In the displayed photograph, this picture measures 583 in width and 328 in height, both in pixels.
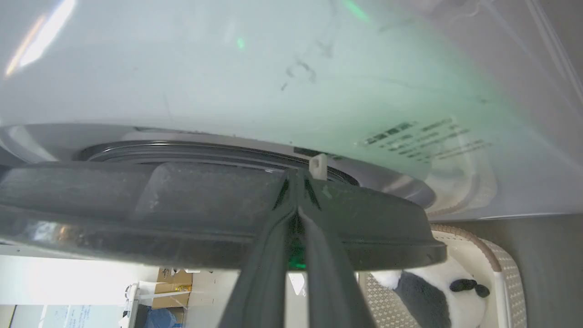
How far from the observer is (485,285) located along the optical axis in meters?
0.37

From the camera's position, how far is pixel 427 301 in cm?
38.7

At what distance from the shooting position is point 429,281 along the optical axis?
1.281ft

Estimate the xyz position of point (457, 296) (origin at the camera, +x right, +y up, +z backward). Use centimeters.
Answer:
(27.7, -22.2, -35.4)

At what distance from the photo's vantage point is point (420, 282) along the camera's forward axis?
404 millimetres

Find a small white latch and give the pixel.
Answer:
(318, 165)

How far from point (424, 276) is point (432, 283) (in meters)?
0.02

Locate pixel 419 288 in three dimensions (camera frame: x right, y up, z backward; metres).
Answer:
(0.240, -0.234, -0.402)

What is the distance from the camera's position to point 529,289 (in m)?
0.35

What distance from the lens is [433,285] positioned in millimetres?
383

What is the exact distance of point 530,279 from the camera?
352 millimetres

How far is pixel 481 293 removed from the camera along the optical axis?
1.169 ft
